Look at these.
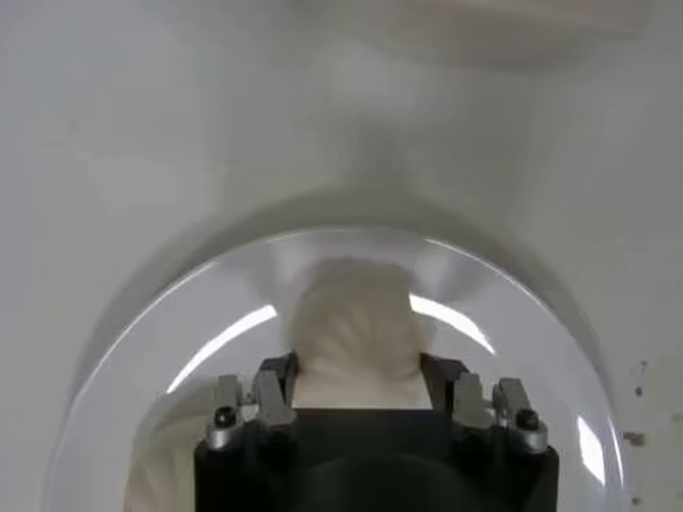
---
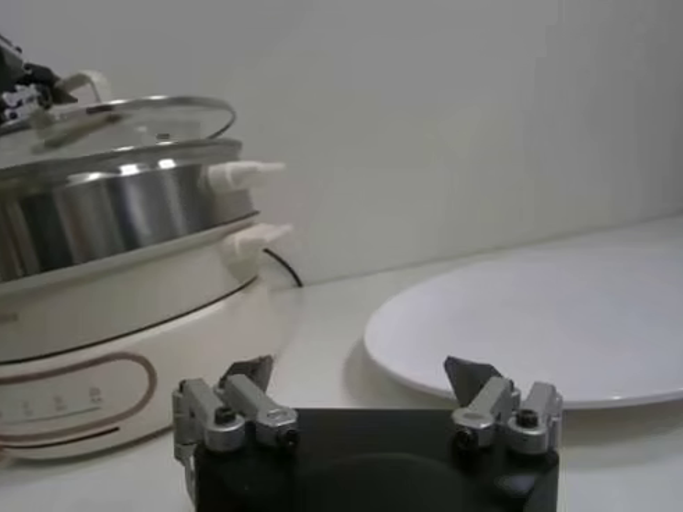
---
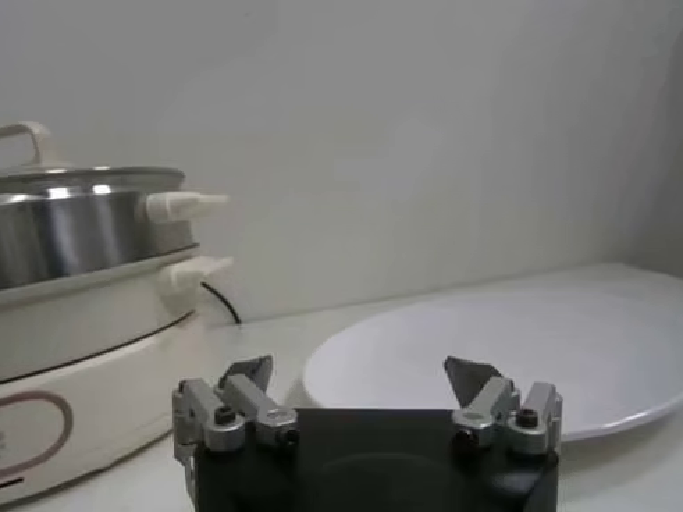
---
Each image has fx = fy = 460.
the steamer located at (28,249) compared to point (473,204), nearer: The steamer located at (28,249).
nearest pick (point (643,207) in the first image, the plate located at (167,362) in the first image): The plate located at (167,362) in the first image.
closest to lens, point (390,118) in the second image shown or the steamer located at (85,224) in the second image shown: The steamer located at (85,224) in the second image shown.
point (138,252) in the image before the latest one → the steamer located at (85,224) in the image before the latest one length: 4.0 cm.
